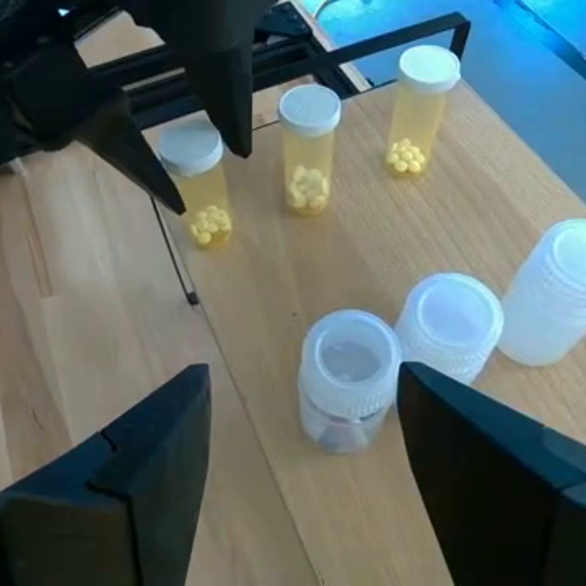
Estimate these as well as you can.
When the yellow medicine bottle at pixel (432, 70) and the white cap at pixel (308, 106) are slid together sideways, which edge of the white cap at pixel (308, 106) makes contact, left or right?
A. right
B. left
A. right
To carry the white cap at pixel (308, 106) over to the yellow medicine bottle at pixel (432, 70), should the arm head toward the left side of the frame?
A. no
B. yes
A. no
